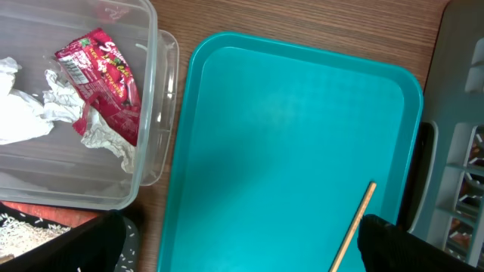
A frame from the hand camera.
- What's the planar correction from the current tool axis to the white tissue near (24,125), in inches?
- Aligning the claw with the white tissue near (24,125) in the tool frame takes 9.8in to the left and 1.5in down.
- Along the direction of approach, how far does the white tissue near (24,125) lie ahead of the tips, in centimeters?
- Roughly 18.4cm.
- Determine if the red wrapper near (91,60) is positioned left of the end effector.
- Yes.
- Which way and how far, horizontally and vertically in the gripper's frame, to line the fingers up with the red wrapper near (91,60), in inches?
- The alignment correction needed for the red wrapper near (91,60) in the gripper's frame is 6.6in to the left and 1.2in up.
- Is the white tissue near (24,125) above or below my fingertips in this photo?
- In the photo, the white tissue near (24,125) is above the fingertips.
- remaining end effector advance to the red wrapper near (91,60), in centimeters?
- Looks like 20.9cm.
